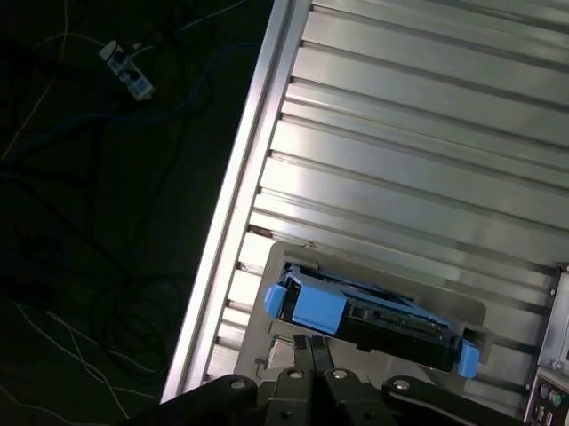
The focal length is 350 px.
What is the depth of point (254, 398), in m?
0.10
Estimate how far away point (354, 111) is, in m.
0.36
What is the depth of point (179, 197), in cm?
120.3
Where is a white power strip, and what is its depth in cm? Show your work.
Position in the image: (131, 75)
Endpoints: (105, 46), (149, 98)
Span in the image = √((149 - 105)² + (98 - 46)²) = 68 px
Actual span ≈ 23.9 cm
Depth = focal length · actual span / span in the image = 350 · 23.9 / 68 = 123.0 cm
